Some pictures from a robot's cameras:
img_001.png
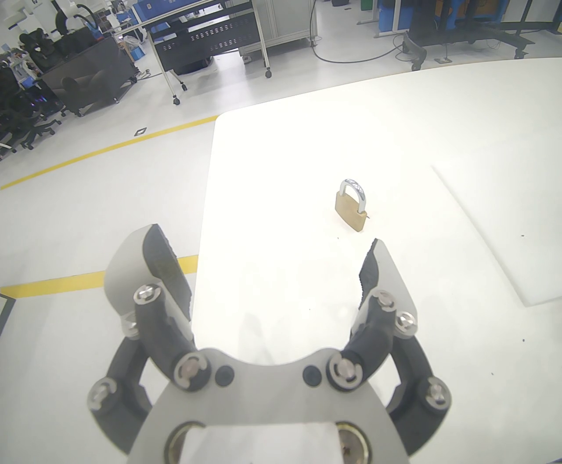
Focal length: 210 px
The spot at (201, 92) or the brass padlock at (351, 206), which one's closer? It looks like the brass padlock at (351, 206) is nearer.
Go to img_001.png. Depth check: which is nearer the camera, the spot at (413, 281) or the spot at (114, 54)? The spot at (413, 281).
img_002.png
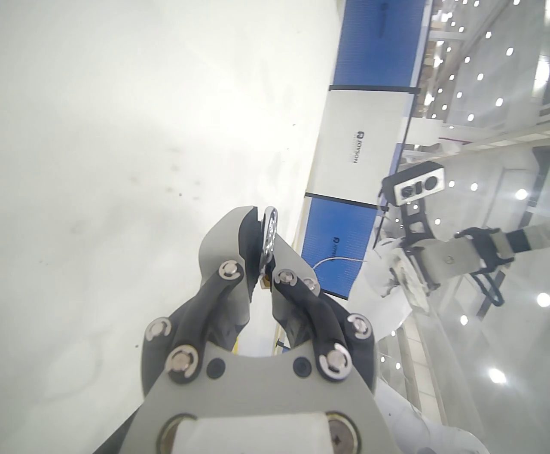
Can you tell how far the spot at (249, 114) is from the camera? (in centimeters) The depth is 23.5 cm.
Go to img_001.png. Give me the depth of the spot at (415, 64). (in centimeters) Roughly 163.3 cm from the viewpoint.
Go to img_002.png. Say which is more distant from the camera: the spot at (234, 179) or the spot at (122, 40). That's the spot at (234, 179).
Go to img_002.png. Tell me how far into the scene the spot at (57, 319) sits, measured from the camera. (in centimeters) Somewhere near 11.1 cm.
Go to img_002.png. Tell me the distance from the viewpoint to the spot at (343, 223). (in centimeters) Roughly 298.9 cm from the viewpoint.
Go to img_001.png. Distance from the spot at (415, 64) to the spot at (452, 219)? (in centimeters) Close to 219.5 cm.
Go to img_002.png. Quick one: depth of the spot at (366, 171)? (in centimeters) Close to 269.7 cm.
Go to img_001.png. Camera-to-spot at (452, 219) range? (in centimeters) Estimated at 23.8 cm.
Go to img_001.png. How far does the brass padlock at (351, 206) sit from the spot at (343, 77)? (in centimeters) Just about 218.8 cm.
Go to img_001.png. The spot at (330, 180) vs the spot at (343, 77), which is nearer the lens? Going with the spot at (330, 180).
